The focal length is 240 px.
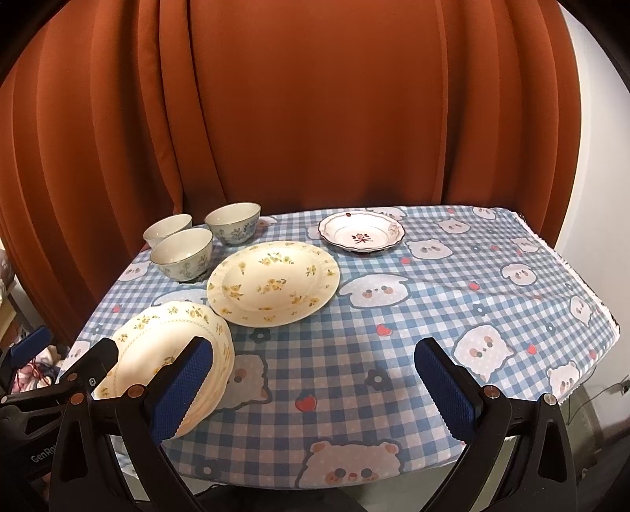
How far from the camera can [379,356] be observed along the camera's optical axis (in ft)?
0.910

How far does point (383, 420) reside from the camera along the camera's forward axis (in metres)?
0.210

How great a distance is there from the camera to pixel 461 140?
1.701 feet

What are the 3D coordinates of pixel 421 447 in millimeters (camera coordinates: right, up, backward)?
(108, -178, -177)

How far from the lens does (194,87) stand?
38.2 centimetres

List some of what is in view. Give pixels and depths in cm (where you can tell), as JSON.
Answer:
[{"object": "table", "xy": [433, 315], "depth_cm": 32.3}, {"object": "white wall", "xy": [591, 196]}]

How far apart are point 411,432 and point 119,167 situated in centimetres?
80.3

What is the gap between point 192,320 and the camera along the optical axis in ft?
1.012

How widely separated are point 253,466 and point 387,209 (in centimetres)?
62.7

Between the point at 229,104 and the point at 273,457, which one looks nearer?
the point at 273,457

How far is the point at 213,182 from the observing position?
21.61 inches

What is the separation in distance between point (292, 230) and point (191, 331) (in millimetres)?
334

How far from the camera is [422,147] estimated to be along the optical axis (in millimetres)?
527

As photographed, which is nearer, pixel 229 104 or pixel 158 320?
pixel 158 320

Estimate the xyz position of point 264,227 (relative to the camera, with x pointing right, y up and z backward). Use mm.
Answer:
(-121, 106, -582)

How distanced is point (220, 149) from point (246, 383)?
514 mm

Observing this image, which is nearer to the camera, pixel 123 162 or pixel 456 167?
pixel 123 162

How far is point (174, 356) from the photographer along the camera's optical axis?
273 mm
